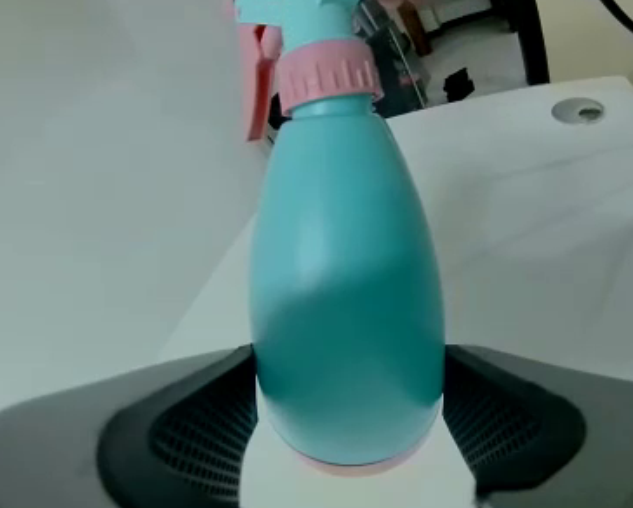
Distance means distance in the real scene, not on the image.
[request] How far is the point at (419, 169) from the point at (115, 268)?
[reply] 104.9 cm
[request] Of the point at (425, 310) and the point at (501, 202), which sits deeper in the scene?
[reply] the point at (501, 202)
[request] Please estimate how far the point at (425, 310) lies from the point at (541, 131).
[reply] 30.9 cm
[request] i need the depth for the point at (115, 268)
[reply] 86.5 cm
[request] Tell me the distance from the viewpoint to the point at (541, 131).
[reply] 21.1 cm
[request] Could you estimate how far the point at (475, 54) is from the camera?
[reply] 187.3 cm
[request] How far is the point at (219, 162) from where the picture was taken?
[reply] 110.6 cm
